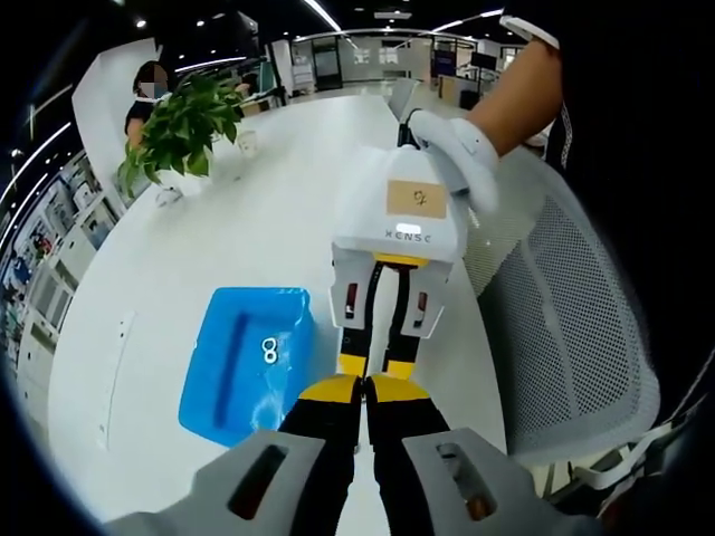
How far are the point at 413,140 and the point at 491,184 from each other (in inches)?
2.14

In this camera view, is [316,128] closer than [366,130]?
No

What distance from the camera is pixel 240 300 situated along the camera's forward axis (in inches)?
9.95

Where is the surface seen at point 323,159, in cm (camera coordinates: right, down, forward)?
(-10.1, -28.5, 55.4)

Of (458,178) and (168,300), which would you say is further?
(168,300)

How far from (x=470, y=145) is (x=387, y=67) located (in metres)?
6.289

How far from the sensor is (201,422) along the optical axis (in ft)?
0.529

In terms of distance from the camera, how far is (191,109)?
0.331 metres

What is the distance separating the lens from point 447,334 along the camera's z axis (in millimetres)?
243

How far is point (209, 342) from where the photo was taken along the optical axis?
212 mm

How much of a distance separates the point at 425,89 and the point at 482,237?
20.500ft

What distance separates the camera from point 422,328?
0.170 metres

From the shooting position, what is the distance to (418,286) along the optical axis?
165mm

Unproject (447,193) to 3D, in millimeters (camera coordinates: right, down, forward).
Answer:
(37, -33, 95)

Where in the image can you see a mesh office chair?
(570, 324)

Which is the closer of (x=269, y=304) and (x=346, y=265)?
(x=346, y=265)

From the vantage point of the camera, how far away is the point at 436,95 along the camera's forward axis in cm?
445.2

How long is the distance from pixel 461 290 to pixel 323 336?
0.177 m
